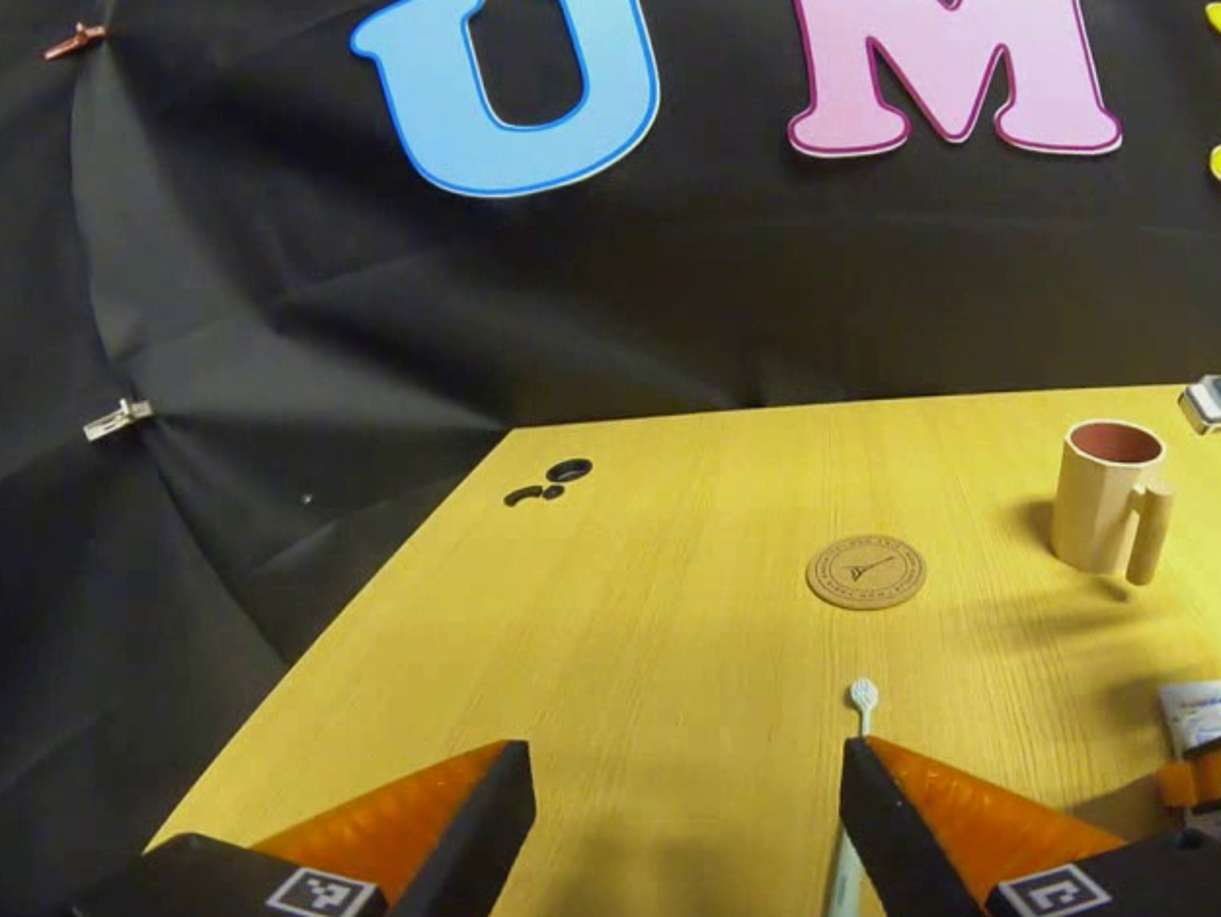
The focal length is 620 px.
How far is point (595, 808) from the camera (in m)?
0.289
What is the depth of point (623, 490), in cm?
61.8
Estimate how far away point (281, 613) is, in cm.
67.1
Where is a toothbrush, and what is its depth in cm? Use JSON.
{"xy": [843, 894], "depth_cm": 21.7}
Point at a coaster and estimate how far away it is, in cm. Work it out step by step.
Pixel: (866, 574)
Opposite edges: (808, 566), (925, 578)
Span in pixels = √((925 - 808)² + (578 - 566)²) = 118 px
Actual span ≈ 8.7 cm
Distance = focal length · actual span / span in pixels = 620 · 8.7 / 118 = 45.7 cm
